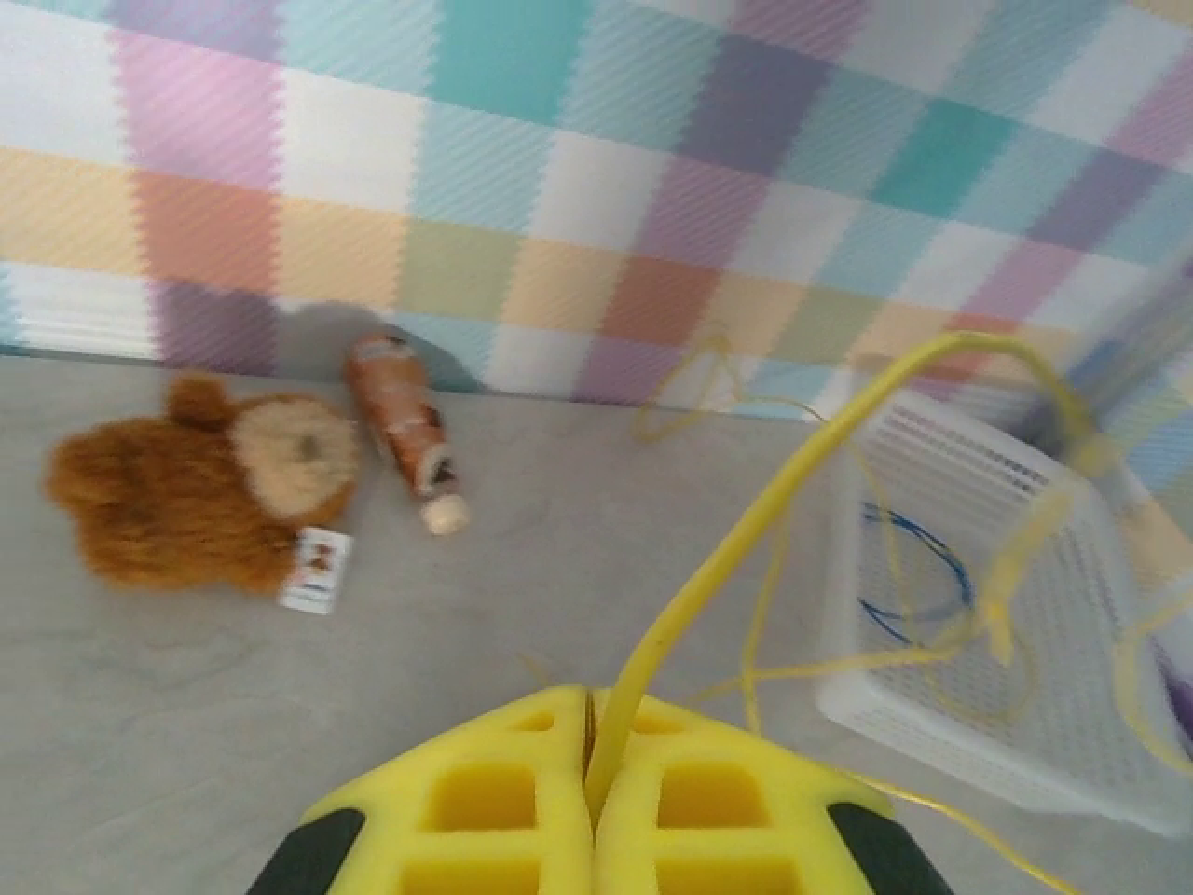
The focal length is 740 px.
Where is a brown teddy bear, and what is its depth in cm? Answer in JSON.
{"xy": [192, 498], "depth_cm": 42.8}
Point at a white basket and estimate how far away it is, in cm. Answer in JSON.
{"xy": [951, 474], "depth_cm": 72.8}
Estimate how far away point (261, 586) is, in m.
0.474
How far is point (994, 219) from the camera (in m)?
0.625
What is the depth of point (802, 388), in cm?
75.7
